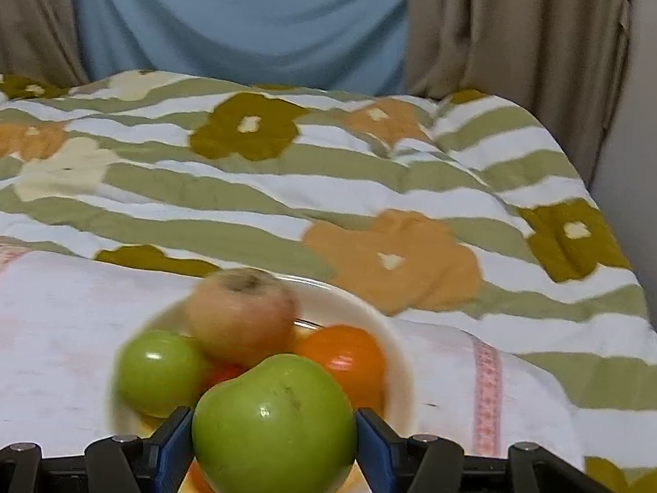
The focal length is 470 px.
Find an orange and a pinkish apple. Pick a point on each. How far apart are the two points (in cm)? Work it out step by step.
Orange: pixel (343, 358), depth ~ 26.9 cm
Pinkish apple: pixel (241, 316), depth ~ 28.2 cm
Offset in the image plane ~ 6.5 cm
Depth offset = 28.2 - 26.9 = 1.3 cm
Distance = sqrt(offset in the image plane**2 + depth offset**2) = sqrt(6.5**2 + 1.3**2) = 6.6 cm
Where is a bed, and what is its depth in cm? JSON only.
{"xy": [390, 184], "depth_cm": 78.6}
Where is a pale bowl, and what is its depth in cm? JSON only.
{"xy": [402, 353], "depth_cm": 29.5}
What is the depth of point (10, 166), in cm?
94.9
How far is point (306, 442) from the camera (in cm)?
11.5
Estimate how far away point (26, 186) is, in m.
0.890
